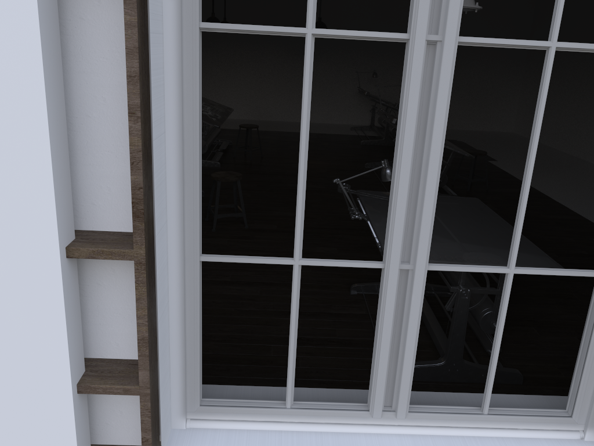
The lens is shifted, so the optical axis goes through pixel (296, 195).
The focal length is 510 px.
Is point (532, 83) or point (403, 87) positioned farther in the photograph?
point (532, 83)

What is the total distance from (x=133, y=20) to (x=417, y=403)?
153 cm

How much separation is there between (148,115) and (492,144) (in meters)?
10.4

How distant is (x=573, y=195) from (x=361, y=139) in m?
4.40

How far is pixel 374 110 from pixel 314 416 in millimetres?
10361

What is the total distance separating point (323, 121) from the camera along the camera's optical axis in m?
12.5

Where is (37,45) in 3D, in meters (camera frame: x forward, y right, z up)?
(1.17, -0.59, 0.34)

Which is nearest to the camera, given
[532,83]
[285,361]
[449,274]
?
[285,361]

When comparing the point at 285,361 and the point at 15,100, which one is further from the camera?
the point at 285,361

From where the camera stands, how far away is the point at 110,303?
1545mm

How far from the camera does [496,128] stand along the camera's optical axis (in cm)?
1260

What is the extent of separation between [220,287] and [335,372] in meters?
1.28

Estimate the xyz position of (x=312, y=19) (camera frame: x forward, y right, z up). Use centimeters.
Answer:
(133, 4, 46)

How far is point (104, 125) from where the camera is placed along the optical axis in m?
1.39

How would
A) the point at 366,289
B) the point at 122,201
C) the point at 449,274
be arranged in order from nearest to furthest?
the point at 122,201, the point at 449,274, the point at 366,289

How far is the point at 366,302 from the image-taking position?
3751 millimetres

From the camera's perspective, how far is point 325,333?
3350 mm

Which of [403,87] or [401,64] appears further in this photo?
[401,64]

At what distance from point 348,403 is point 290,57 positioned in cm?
1106

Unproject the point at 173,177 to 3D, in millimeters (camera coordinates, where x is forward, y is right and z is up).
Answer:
(1403, -337, 51)

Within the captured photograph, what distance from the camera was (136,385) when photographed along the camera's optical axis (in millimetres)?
1481

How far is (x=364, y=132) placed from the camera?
1141 cm

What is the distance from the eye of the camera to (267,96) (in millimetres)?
12273
